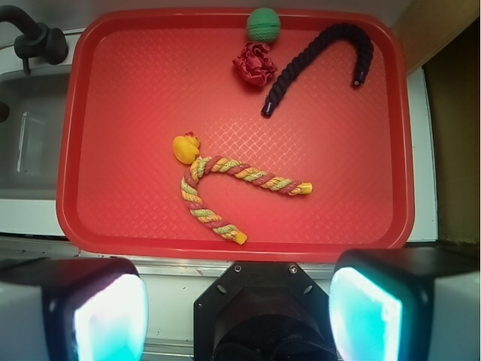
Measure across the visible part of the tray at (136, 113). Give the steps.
Actual size ≈ 41.7 cm
Edge pixels: (64, 131), (409, 138)
Size in the image = √((409 − 64)² + (138 − 131)²) = 345 px
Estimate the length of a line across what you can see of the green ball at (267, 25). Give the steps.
Actual size ≈ 4.2 cm
Edge pixels: (246, 25), (280, 25)
Size in the image = 280 − 246 = 34 px
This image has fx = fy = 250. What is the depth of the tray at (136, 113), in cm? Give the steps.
Distance = focal length × actual size / size in the image = 250 × 41.7 / 345 = 30.2 cm
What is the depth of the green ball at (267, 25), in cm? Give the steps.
Distance = focal length × actual size / size in the image = 250 × 4.2 / 34 = 30.9 cm
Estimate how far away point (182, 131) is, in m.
0.304
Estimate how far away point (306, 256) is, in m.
0.270
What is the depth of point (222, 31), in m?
0.316
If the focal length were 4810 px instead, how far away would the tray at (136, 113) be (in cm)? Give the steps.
Distance = focal length × actual size / size in the image = 4810 × 41.7 / 345 = 581.4 cm
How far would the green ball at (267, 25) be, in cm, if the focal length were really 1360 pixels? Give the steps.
Distance = focal length × actual size / size in the image = 1360 × 4.2 / 34 = 168.0 cm
